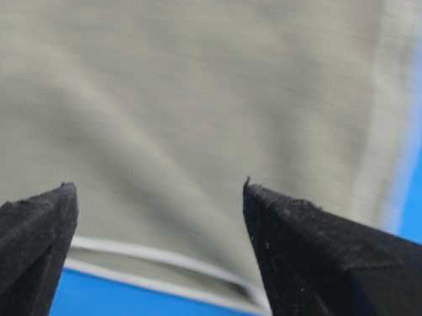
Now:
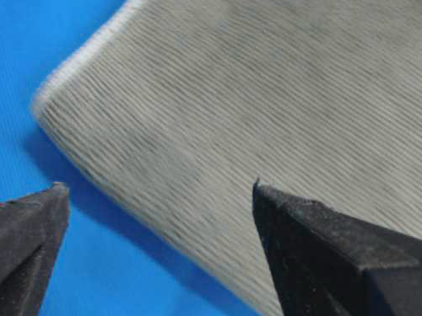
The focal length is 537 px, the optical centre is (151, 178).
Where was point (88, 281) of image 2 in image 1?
out of view
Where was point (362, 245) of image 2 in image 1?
on the gripper
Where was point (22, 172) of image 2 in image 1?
out of view
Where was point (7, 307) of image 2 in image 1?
on the gripper
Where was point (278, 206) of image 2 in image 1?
on the gripper
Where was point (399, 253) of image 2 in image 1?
on the gripper
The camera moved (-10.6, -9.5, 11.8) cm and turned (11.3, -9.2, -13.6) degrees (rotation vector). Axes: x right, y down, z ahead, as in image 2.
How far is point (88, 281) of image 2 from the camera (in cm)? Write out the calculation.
Same point in image 1: out of view, so can't triangulate
Depth by eye: about 19.8 cm
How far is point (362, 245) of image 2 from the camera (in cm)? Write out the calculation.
Same point in image 1: it moves with the camera, so can't triangulate
Depth by eye: about 9.3 cm
